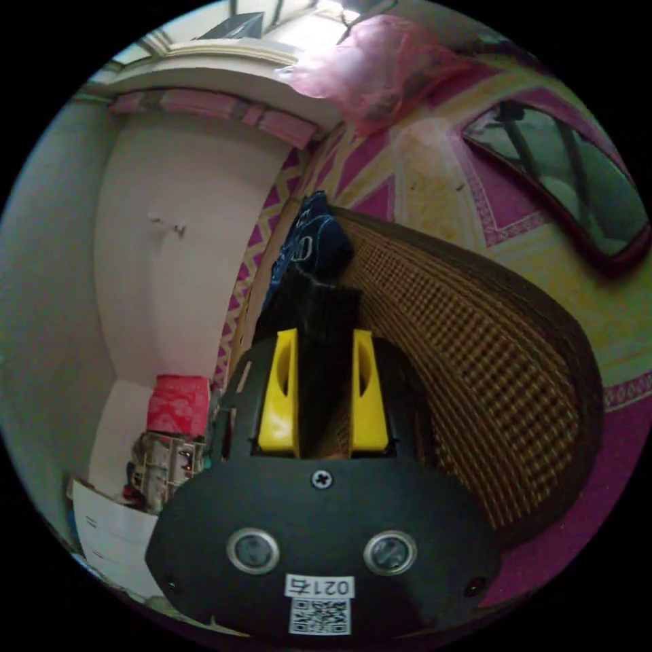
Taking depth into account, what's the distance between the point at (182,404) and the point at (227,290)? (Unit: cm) Somewhere around 240.4 centimetres.
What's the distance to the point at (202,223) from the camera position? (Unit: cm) Close to 178.9 centimetres.
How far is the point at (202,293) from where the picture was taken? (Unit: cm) 233.7 centimetres from the camera.
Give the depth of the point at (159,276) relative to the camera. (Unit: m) Around 1.949 metres.
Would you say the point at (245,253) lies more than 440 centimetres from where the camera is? No.
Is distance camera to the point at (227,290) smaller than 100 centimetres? No.
